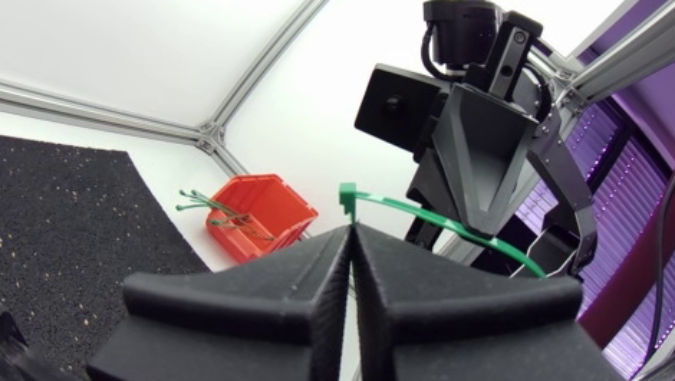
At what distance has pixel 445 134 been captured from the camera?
0.142m

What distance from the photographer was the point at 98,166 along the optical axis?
0.447m

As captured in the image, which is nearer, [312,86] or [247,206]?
[247,206]

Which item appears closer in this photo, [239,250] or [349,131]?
[239,250]

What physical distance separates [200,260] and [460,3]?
19.73 inches

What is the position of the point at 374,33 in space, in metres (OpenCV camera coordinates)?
(0.097, -0.417, 0.797)

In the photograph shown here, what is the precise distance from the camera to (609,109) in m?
1.988

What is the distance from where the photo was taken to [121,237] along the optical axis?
38.8cm

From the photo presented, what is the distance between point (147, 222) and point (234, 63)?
1.748ft

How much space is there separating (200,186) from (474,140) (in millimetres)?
687

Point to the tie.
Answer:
(444, 216)

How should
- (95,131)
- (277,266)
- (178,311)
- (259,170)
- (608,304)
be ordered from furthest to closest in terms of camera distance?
(608,304)
(259,170)
(95,131)
(277,266)
(178,311)

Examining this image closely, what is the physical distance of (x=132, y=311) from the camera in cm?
3.8

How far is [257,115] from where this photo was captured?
2.926ft

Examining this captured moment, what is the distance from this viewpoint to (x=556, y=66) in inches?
25.39

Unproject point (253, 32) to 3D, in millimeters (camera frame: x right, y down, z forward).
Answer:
(-229, -412, 771)

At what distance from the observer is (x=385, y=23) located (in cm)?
78.8

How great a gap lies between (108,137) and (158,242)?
0.945 ft
